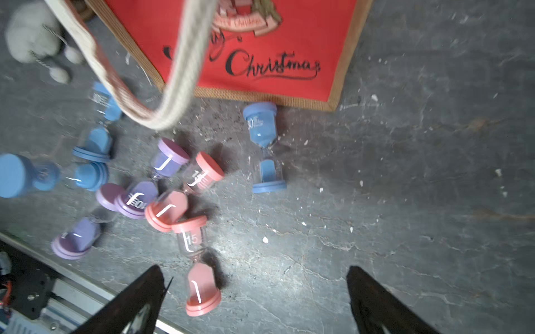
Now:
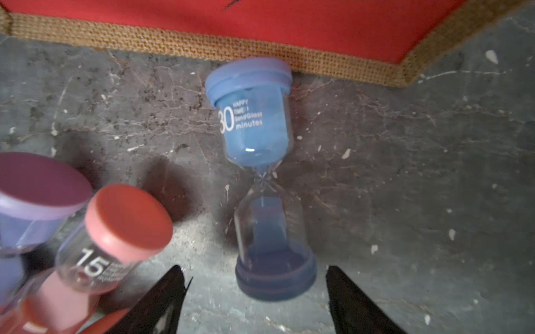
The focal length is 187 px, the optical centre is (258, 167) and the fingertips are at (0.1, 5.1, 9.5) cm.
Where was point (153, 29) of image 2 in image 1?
[221, 89]
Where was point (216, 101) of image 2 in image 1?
[246, 117]
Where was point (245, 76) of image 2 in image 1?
[258, 108]
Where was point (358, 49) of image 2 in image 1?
[308, 96]
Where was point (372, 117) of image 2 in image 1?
[318, 125]
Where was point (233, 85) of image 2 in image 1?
[253, 111]
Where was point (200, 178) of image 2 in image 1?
[237, 153]
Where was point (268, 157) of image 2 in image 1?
[266, 138]
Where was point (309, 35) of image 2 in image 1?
[286, 90]
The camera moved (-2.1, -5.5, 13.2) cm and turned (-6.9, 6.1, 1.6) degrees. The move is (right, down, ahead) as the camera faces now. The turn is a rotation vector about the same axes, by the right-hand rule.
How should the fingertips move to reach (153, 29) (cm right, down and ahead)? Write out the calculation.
In image 1: (221, 89)
Lens distortion: small
With the camera's turn undone = (221, 89) rotated by (6.9, -6.1, -1.6) degrees = (194, 60)
Parallax in x = 194 − 153 = 41 px
Pixels from centre = 194 − 258 = -64 px
Depth = (focal length × move right − pixels from centre × move ahead) / parallax = (187 × (-2.1) − (-64) × 13.2) / 41 = (-392.7 − (-844.8)) / 41 = 452.1 / 41 = 11.0 cm
Right of the camera ≈ -6.2 cm
Down from the camera ≈ -7.5 cm
From the fingertips = (right, down, depth) − fingertips = (-6.2, -7.5, 11.0) − (0.1, 5.1, 9.5) = (-6.3, -12.6, 1.5) cm
Would the fingertips close on that exact spot? no
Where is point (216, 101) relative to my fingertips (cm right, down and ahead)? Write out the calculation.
In image 1: (246, 117)
Lens distortion: small
With the camera's turn undone = (246, 117) rotated by (6.9, -6.1, -1.6) degrees = (223, 92)
Parallax in y = 92 − 101 = -9 px, too small to triangulate
Depth ≈ 9.2 cm
Right of the camera ≈ -2.1 cm
Down from the camera ≈ -3.0 cm
From the fingertips = (right, down, depth) − fingertips = (-2.1, -3.0, 9.2) − (0.1, 5.1, 9.5) = (-2.2, -8.1, -0.3) cm
Would the fingertips close on that exact spot? no
